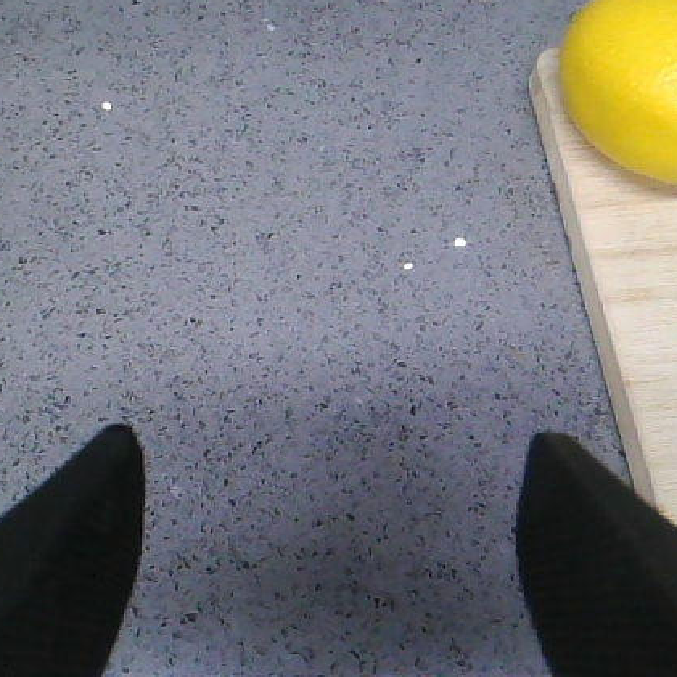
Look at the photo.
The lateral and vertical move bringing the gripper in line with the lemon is 4.6 in right and 1.4 in up.
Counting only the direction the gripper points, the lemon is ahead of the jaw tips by 7.0 in.
